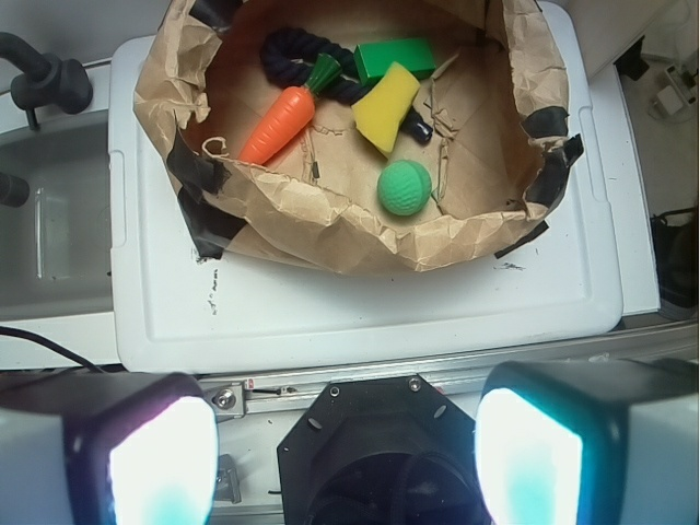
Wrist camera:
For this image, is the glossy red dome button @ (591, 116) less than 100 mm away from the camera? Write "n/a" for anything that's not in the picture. n/a
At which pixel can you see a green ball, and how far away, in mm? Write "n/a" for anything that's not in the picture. (405, 187), 263 mm
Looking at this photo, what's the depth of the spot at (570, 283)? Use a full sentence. The spot at (570, 283) is at a depth of 282 mm.
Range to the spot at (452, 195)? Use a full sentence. The distance between the lens and the spot at (452, 195) is 289 mm.
